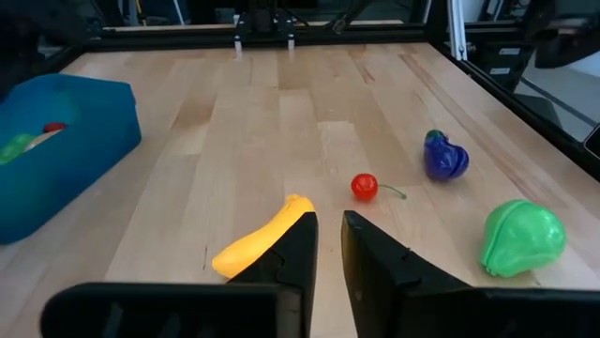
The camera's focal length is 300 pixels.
> Horizontally speaking, is the red cherry seen at 366,187 between the curved yellow plastic banana and the left edge of the image?
No
> Tapping the red cherry seen at 366,187 on its left side as the camera sees it: will that move the red cherry seen at 366,187 away from the curved yellow plastic banana?
Yes
